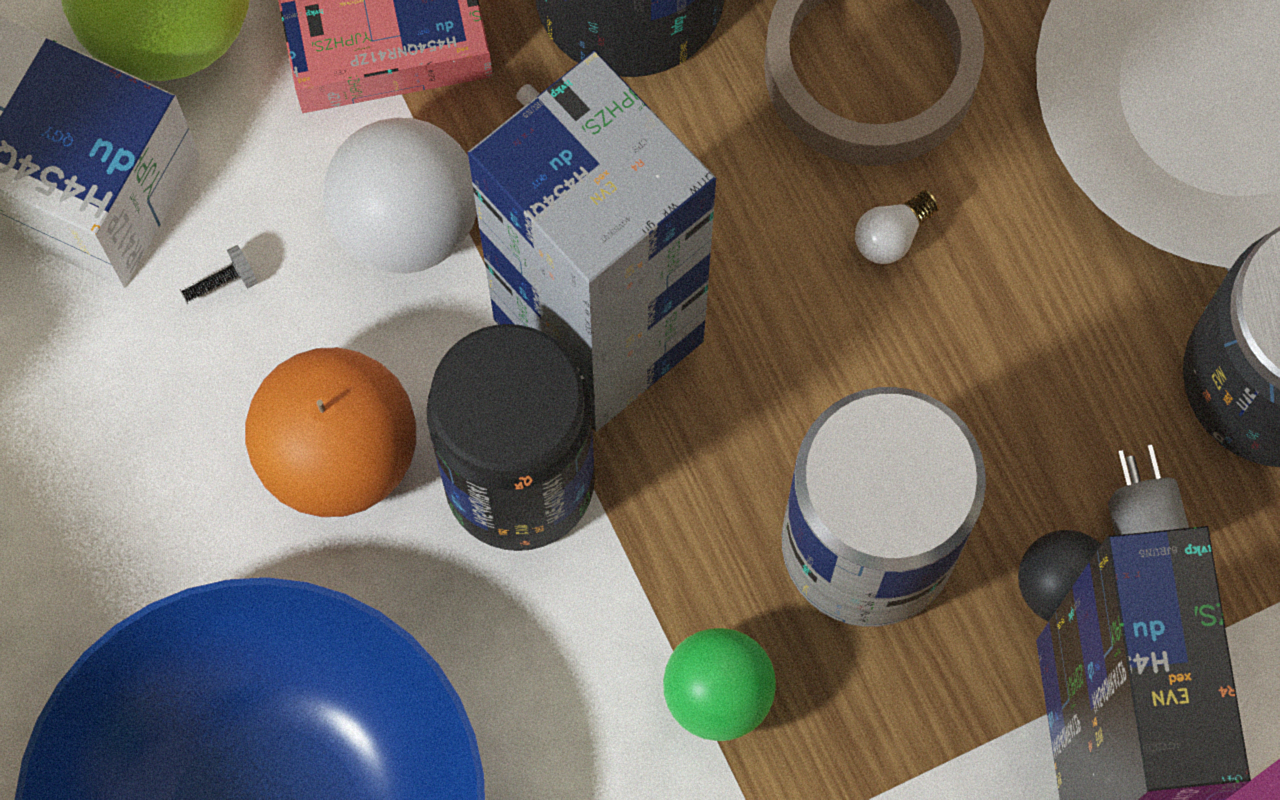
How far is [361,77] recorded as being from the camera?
1.194m

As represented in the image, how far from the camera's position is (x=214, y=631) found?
1121 millimetres

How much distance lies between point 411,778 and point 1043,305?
0.342m

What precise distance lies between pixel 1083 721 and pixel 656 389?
0.797ft

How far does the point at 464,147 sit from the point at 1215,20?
1.122 feet

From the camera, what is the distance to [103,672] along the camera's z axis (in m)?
1.107

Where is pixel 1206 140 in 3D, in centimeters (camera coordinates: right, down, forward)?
(25.1, -11.5, 121.1)

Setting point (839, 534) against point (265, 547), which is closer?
point (839, 534)

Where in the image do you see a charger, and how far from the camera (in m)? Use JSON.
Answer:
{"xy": [1145, 500], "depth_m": 1.130}

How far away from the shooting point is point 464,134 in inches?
47.85

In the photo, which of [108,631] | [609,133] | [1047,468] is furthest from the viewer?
[1047,468]

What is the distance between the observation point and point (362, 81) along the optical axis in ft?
3.931

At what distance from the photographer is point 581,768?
1133 mm

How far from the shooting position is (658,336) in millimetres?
1123

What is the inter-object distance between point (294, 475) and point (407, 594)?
3.10 inches

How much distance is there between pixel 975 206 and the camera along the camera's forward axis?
120.6 centimetres

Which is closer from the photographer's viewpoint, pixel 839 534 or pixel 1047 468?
pixel 839 534

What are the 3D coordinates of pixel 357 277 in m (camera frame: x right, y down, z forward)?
(-0.124, -0.054, 1.196)

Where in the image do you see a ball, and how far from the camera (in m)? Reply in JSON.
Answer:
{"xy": [719, 684], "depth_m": 1.097}
